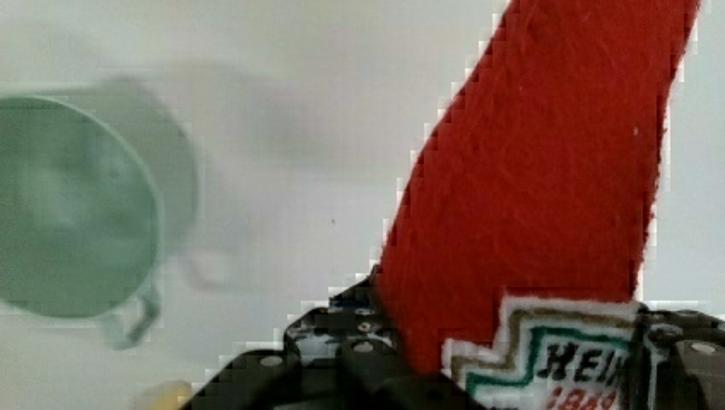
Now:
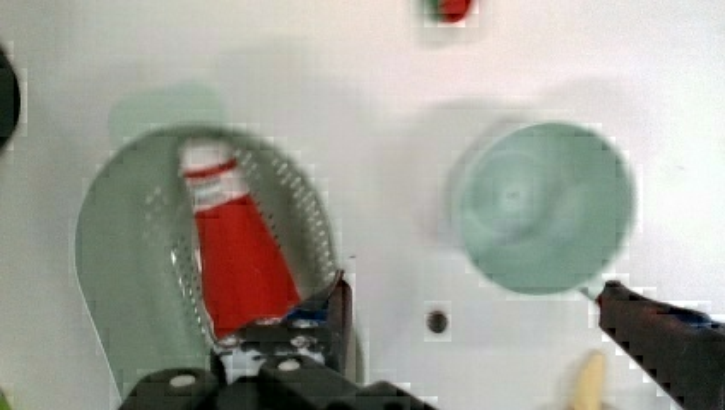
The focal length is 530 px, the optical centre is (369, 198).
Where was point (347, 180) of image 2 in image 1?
out of view
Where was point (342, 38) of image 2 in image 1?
out of view
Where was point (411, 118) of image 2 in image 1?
out of view
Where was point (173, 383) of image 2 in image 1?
on the gripper
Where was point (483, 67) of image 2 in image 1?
out of view
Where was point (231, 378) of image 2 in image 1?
on the gripper
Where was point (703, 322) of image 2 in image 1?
on the gripper
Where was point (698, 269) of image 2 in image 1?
out of view
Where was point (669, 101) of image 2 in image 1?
out of view
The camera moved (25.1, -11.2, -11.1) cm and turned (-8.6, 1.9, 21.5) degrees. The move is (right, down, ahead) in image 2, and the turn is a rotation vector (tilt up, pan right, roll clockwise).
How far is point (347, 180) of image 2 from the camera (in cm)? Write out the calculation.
Same point in image 1: out of view, so can't triangulate
Depth by eye ≈ 44.0 cm
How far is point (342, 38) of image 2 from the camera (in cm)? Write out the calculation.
Same point in image 1: out of view, so can't triangulate
Depth by eye ≈ 44.9 cm
